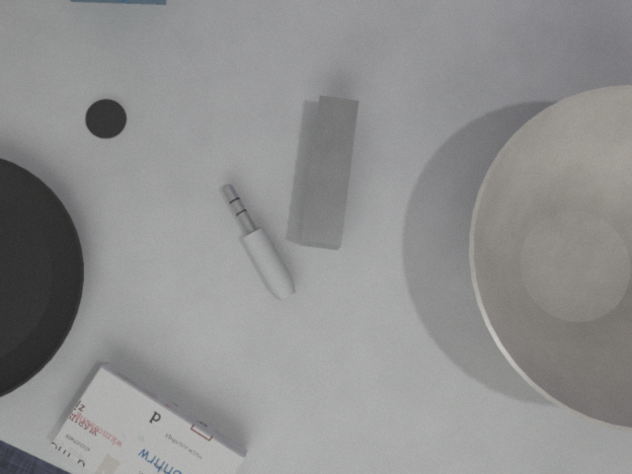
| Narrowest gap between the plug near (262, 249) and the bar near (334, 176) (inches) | 0.5 inches |
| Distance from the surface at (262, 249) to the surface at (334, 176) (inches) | 2.1 inches |
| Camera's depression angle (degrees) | 83° |
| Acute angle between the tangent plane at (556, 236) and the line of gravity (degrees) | 90° |
